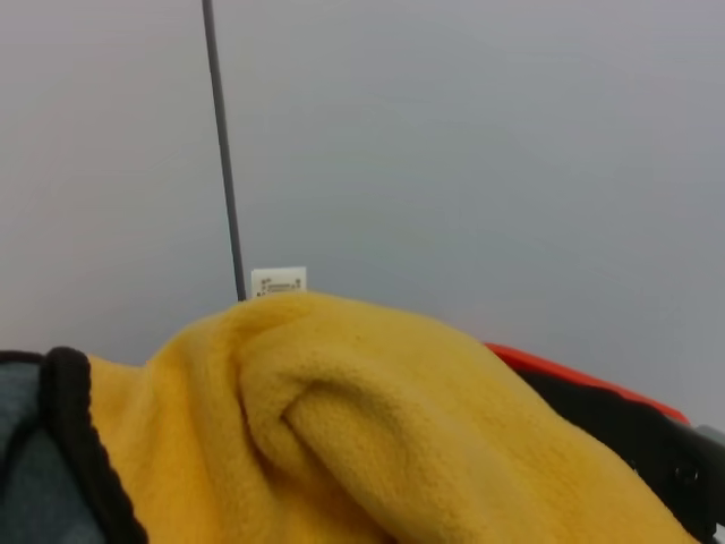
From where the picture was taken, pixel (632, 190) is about 38.0 cm away.
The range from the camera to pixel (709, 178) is 40.2 cm.
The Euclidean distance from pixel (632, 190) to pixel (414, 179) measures 13.4 cm.
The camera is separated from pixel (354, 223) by 32.6 cm.
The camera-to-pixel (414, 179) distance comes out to 32.8 cm.
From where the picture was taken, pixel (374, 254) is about 33.7 cm away.
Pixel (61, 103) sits 26.9 cm from the camera.
